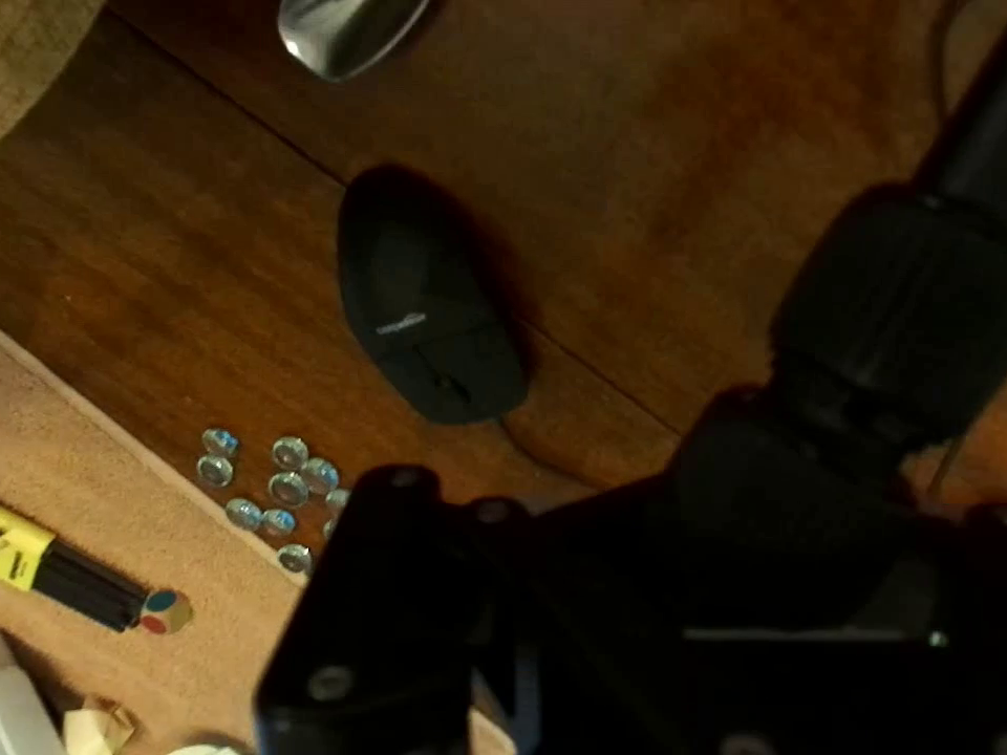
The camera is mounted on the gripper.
| true length of the black mouse (millimeters) | 107 |
| depth at the peach cloth (millimeters) | 422 |
| the black mouse depth (millimeters) | 277 |
